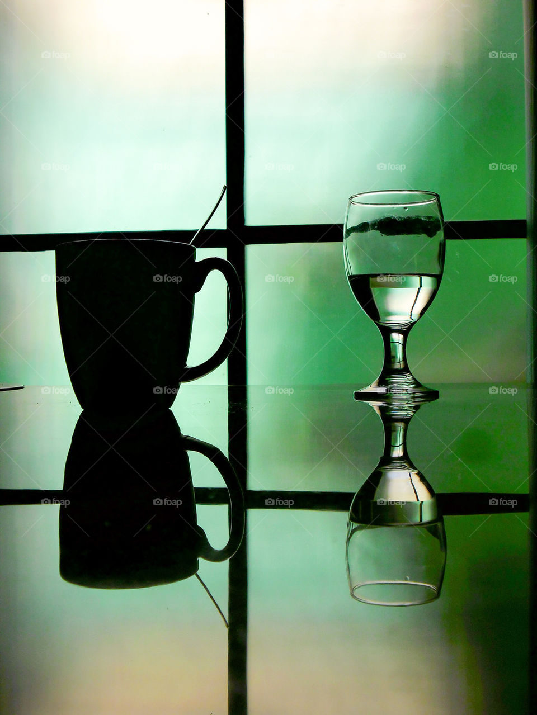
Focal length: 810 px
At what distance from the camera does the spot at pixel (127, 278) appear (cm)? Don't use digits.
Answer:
Fifty-three centimetres
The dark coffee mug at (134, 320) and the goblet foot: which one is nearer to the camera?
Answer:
The dark coffee mug
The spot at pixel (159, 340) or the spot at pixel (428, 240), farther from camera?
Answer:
The spot at pixel (428, 240)
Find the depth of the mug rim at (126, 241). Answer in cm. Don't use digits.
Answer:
Fifty-three centimetres
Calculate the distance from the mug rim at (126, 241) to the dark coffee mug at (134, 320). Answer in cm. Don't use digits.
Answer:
Five centimetres
